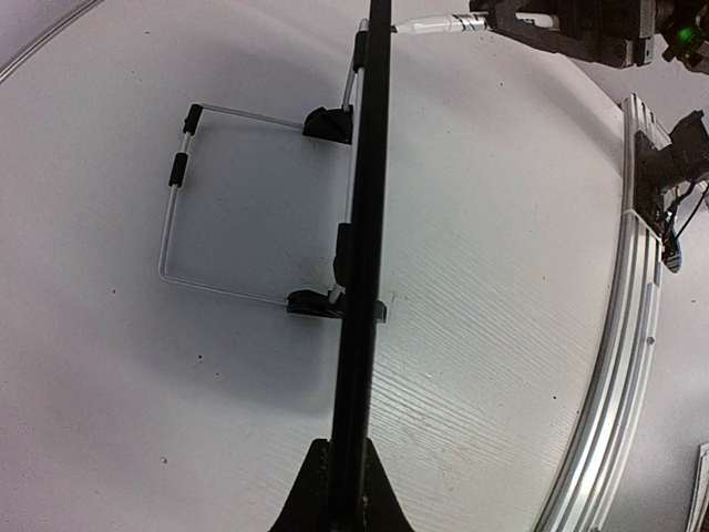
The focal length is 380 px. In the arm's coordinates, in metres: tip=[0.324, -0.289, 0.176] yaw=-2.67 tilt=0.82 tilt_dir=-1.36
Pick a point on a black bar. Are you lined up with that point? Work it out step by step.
Black bar: at (352, 396)
Going straight down, the gripper lands at: (280, 410)
Offset right in the picture ~ -0.009 m, after correcting for the viewing angle (in raw pixels, the point is right of the landing spot)
Offset up in the picture ~ 0.017 m
Picture right, in the arm's axes = (cos(yaw), sin(yaw)) = (cos(-2.67), sin(-2.67)) = (-0.891, -0.454)
Picture up, in the arm's axes = (-sin(yaw), cos(yaw)) = (0.454, -0.891)
Move = offset right * picture right + offset up * picture up = -0.009 * (-0.891, -0.454) + 0.017 * (0.454, -0.891) = (0.016, -0.011) m
New position = tip + move = (0.324, -0.289) + (0.016, -0.011) = (0.340, -0.300) m
Length of the move = sqrt(0.016**2 + (-0.011)**2) = 0.019 m
Lined up (within 0.02 m)? 0.019 < 0.02, so yes
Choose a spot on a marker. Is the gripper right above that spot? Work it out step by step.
Marker: at (471, 21)
Going straight down, the gripper lands at: (280, 410)
Offset right in the picture ~ 0.059 m
Offset up in the picture ~ 0.178 m
Picture right, in the arm's axes = (cos(yaw), sin(yaw)) = (cos(-2.67), sin(-2.67)) = (-0.891, -0.454)
Picture up, in the arm's axes = (-sin(yaw), cos(yaw)) = (0.454, -0.891)
Move = offset right * picture right + offset up * picture up = 0.059 * (-0.891, -0.454) + 0.178 * (0.454, -0.891) = (0.028, -0.185) m
New position = tip + move = (0.324, -0.289) + (0.028, -0.185) = (0.352, -0.474) m
Length of the move = sqrt(0.028**2 + (-0.185)**2) = 0.187 m
Lined up (within 0.02 m)? 0.187 >= 0.02, so no
